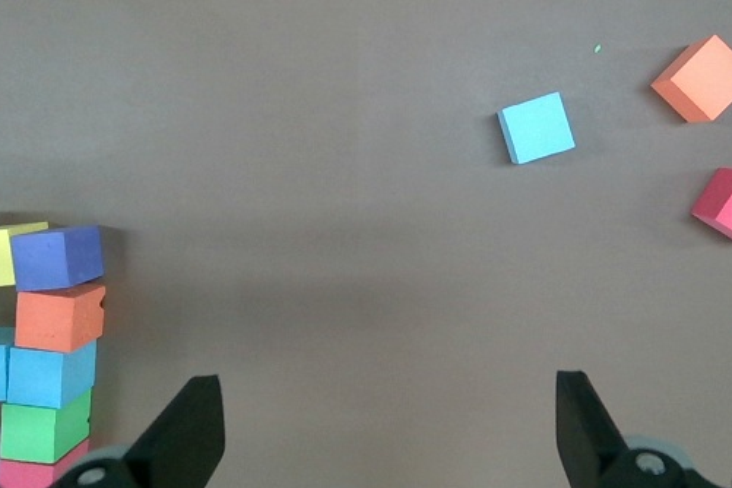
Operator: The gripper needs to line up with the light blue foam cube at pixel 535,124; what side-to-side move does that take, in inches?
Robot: That's 4.8 inches to the right.
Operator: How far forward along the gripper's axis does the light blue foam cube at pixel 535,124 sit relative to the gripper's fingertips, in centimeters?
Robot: 40.7 centimeters along the approach axis.
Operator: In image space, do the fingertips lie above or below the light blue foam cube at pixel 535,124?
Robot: In the image, the fingertips are below the light blue foam cube at pixel 535,124.
